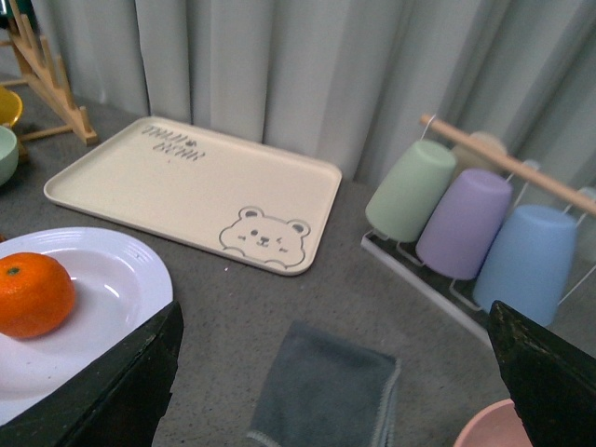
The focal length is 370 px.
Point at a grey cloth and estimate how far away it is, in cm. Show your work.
Pixel: (321, 392)
Endpoints: (266, 378), (394, 421)
Size in pixels = √((394 - 266)² + (421 - 378)²) = 135 px
Physical size ≈ 12.3 cm
Distance from the camera = focal length × physical size / size in pixels = 370 × 12.3 / 135 = 33.7 cm
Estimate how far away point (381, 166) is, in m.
0.65
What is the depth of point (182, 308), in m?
0.41
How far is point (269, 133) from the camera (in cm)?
66.5
